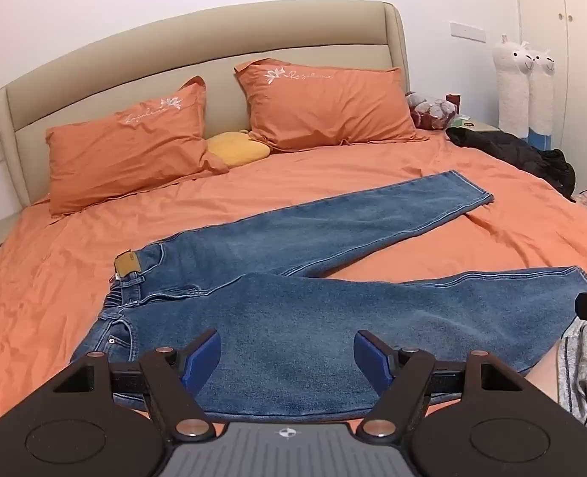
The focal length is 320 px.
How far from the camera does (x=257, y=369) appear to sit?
37.6 cm

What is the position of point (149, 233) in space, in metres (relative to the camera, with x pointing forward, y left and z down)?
(0.727, 0.350, -0.015)

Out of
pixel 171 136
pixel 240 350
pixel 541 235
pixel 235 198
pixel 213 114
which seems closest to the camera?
pixel 240 350

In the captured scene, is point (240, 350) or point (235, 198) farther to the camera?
point (235, 198)

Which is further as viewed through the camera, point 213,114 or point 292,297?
point 213,114

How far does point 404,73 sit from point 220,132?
36.10 inches

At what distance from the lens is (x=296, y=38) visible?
3.856 feet

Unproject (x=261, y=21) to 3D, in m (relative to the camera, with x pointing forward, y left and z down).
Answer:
(1.095, 0.125, -0.897)

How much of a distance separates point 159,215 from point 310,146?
58.9cm

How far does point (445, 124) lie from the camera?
1194 mm

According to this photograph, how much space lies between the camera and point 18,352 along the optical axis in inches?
16.07

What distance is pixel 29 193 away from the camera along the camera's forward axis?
103.9 cm

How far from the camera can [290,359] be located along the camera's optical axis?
37.8 centimetres

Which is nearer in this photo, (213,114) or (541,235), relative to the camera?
(541,235)

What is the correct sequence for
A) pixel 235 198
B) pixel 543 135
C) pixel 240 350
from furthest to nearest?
1. pixel 543 135
2. pixel 235 198
3. pixel 240 350

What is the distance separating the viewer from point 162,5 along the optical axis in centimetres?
96.9

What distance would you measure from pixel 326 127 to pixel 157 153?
0.588 metres

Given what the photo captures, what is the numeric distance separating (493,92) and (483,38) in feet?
1.242

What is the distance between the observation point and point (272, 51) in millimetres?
1178

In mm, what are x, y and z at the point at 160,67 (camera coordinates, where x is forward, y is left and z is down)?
(1072, 521, -692)

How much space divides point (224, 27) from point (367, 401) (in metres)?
1.323

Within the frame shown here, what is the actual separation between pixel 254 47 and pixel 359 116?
52.7 cm

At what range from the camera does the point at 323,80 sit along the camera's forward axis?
3.618 ft
